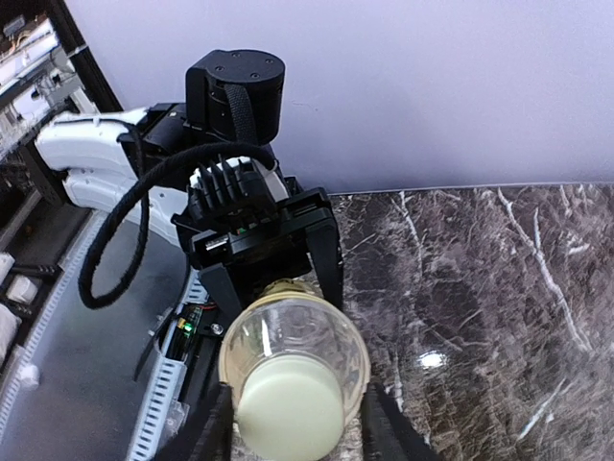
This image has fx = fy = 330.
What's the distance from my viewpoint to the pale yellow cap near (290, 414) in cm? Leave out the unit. 7.7
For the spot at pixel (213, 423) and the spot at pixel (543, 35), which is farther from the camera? spot at pixel (543, 35)
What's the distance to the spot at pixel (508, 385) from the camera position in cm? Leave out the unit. 27.4
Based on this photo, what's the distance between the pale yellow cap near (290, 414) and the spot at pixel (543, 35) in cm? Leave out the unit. 50.6
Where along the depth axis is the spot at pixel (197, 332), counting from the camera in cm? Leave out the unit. 42.4
